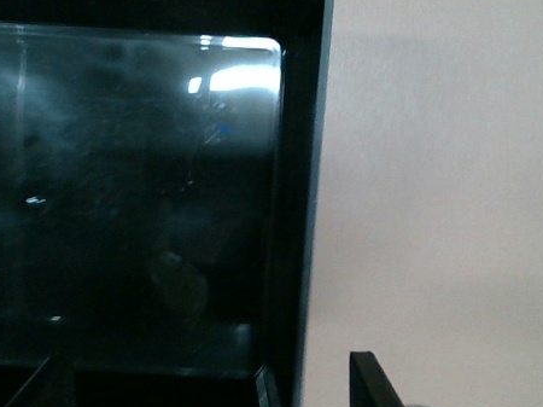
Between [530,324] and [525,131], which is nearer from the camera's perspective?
[525,131]

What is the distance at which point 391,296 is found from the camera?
0.310m

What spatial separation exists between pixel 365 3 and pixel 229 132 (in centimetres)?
11.1

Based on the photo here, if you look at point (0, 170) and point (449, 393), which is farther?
point (449, 393)

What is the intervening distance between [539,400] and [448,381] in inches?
2.54

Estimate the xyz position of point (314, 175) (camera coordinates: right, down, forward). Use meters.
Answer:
(0.017, -0.012, 0.194)

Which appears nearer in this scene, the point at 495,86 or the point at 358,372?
the point at 358,372

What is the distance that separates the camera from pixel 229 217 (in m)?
0.296

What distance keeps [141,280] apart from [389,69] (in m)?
0.204

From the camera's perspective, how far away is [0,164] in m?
0.282

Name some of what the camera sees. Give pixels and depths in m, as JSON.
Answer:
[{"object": "box wall", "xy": [293, 261], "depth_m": 0.226}]

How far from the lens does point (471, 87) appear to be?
288 millimetres

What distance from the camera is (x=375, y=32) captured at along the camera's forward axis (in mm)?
279

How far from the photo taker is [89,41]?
0.272m

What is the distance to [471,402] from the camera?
1.070 feet

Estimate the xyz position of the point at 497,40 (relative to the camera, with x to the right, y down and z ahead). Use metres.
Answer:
(0.135, -0.098, 0.284)

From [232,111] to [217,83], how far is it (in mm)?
19

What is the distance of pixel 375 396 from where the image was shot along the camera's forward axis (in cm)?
12.2
